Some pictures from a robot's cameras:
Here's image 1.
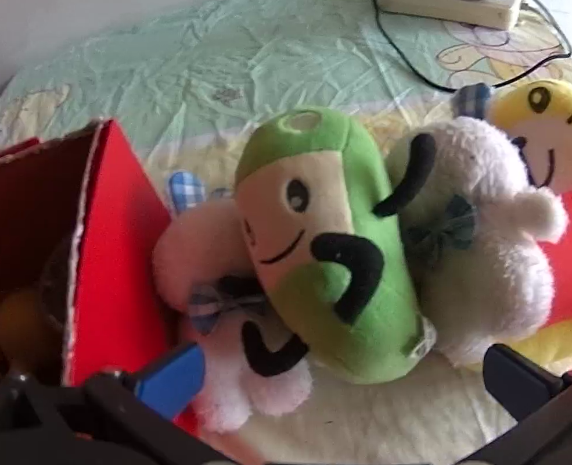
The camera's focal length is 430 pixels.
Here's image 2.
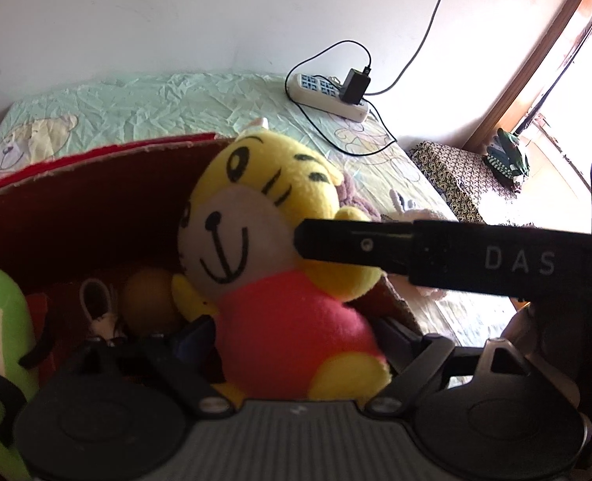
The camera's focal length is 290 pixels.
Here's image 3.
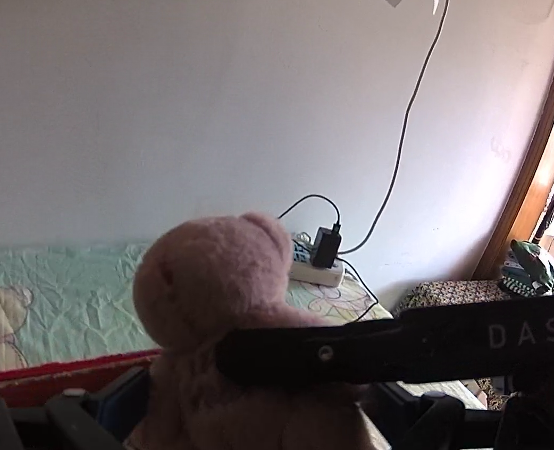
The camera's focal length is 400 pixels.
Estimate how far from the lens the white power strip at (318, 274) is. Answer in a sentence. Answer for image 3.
Measured from the camera, the white power strip at (318, 274) is 71.8 cm away.
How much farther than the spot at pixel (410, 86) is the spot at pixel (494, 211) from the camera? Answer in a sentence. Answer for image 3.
With the spot at pixel (410, 86) set to zero depth, the spot at pixel (494, 211) sits at 47.9 cm.
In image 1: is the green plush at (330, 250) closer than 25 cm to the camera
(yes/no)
yes
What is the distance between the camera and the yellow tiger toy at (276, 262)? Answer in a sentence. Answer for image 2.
The image puts the yellow tiger toy at (276, 262) at a depth of 13.5 cm.
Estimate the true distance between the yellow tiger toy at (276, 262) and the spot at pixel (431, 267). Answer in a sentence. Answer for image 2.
Between the yellow tiger toy at (276, 262) and the spot at pixel (431, 267), the distance is 7.8 cm.
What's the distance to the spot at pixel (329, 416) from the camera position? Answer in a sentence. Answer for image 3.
The z-distance from the camera to the spot at pixel (329, 416) is 10.2 cm.
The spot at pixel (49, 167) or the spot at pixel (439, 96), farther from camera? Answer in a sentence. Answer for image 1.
Depth comparison of the spot at pixel (49, 167) and the spot at pixel (439, 96): the farther is the spot at pixel (439, 96).
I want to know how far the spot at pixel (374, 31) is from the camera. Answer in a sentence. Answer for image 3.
The image puts the spot at pixel (374, 31) at a depth of 73.6 cm.
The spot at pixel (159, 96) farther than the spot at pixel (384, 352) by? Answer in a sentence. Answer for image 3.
The range offset of the spot at pixel (159, 96) beyond the spot at pixel (384, 352) is 50.2 cm.
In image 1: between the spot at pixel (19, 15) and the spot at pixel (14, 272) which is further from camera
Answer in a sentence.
Ranking the spot at pixel (19, 15) and the spot at pixel (14, 272) by depth, the farther comes out as the spot at pixel (19, 15).
